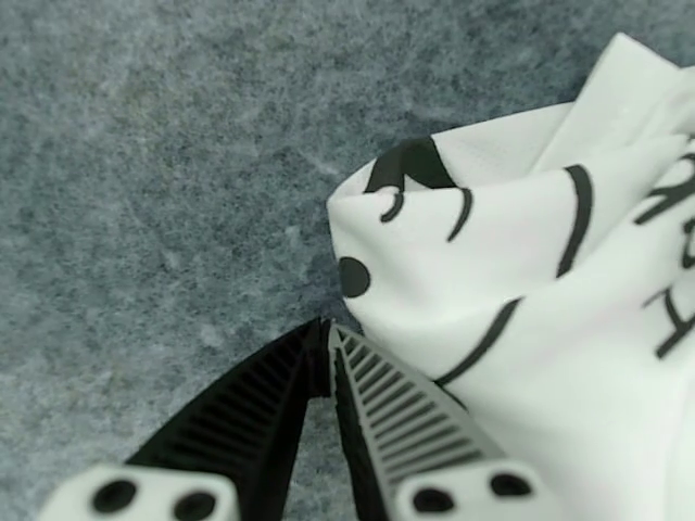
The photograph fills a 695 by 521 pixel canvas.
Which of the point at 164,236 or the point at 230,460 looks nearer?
the point at 230,460

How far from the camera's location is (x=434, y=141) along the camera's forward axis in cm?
12.4

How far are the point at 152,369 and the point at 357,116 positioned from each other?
9.1 cm

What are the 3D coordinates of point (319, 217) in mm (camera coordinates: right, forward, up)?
(-7, 130, 12)

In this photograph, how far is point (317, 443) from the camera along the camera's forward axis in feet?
0.496

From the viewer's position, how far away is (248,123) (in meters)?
0.124

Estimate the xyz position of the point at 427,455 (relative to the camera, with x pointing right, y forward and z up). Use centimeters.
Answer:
(1.4, 8.6, -3.4)

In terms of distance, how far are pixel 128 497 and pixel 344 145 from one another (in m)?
0.089

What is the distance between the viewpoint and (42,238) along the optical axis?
132 millimetres

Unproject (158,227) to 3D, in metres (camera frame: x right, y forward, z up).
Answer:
(-0.050, 0.131, 0.009)

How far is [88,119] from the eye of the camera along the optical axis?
124 millimetres

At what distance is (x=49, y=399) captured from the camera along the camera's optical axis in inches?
5.70

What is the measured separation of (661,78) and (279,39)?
0.094 meters

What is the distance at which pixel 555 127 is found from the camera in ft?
0.406

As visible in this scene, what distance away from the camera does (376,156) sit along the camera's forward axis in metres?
0.125

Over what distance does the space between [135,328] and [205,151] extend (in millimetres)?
54

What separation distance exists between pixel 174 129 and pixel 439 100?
67 millimetres

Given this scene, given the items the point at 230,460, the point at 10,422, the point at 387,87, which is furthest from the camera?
the point at 10,422

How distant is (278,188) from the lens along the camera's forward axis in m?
0.128

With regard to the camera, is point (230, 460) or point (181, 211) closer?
point (230, 460)

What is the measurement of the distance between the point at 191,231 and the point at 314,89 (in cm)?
4.9

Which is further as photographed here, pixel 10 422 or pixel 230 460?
pixel 10 422

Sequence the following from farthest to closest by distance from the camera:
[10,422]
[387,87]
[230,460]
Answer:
1. [10,422]
2. [387,87]
3. [230,460]
